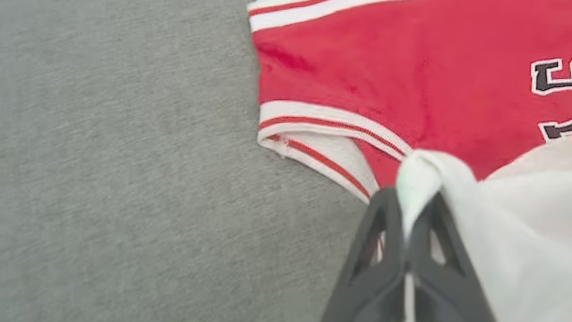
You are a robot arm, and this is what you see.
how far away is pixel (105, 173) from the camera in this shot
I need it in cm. 26.8 cm.
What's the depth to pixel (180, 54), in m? 0.299 m.
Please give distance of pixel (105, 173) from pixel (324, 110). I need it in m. 0.110 m.
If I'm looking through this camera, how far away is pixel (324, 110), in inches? 9.7 in.
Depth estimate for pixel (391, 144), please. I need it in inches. 9.1 in.
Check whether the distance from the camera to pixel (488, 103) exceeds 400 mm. No.
